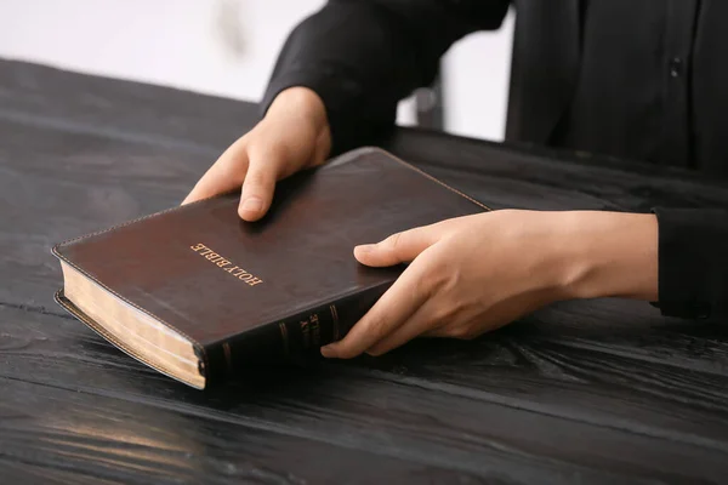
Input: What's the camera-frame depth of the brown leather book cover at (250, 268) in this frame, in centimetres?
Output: around 78.4 centimetres
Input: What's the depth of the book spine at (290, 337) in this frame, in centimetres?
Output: around 75.1 centimetres
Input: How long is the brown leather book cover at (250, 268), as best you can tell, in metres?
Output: around 0.223 metres
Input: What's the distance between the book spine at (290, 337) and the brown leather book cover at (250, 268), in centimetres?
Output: around 5.3 centimetres
